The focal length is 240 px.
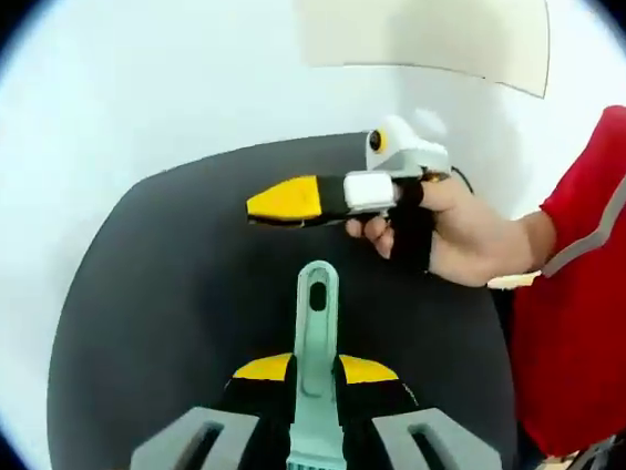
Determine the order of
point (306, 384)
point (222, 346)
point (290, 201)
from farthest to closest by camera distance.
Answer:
point (222, 346) → point (290, 201) → point (306, 384)

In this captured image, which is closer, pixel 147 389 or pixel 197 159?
pixel 147 389

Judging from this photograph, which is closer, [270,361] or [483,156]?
[270,361]

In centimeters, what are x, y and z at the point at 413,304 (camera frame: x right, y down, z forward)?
(9.2, 6.2, 19.3)

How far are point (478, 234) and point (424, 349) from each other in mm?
105

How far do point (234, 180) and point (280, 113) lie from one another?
17.5 centimetres

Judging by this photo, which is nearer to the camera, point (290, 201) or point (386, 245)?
point (290, 201)

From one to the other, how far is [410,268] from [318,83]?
1.235 ft

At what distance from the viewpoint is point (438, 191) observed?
0.164 meters

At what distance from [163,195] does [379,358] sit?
47.1cm

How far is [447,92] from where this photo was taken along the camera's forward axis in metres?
0.366

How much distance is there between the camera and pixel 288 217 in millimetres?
155

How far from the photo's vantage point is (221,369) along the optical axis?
0.176 meters

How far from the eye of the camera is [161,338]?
0.201m

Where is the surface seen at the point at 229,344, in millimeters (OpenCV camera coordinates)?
(-78, 101, 192)

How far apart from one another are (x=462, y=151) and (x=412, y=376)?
53.1cm

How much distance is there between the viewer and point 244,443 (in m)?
0.041

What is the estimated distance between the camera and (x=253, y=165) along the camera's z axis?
40.6 centimetres

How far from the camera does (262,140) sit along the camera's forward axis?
0.473 metres

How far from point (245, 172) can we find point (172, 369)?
0.329 m

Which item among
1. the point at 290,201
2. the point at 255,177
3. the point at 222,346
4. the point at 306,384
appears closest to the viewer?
the point at 306,384

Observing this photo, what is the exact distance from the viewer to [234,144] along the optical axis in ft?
1.566

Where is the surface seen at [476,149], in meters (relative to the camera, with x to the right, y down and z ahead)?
(0.404, -0.220, 0.449)
